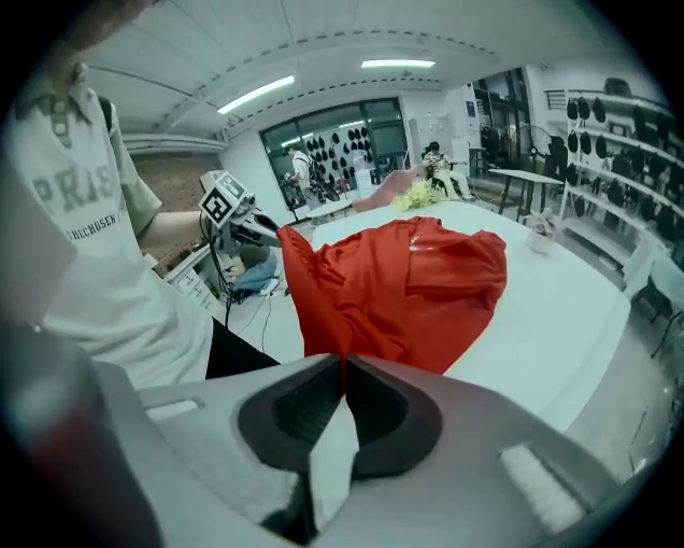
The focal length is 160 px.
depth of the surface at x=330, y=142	11.1 feet.
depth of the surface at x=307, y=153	11.4 feet.
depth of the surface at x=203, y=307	5.4 feet.
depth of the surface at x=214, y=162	9.1 feet.
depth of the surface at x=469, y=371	0.5 feet.
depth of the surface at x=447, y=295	0.7 feet.
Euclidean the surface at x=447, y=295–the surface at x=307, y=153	15.0 feet.
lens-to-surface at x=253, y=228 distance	1.0 feet.
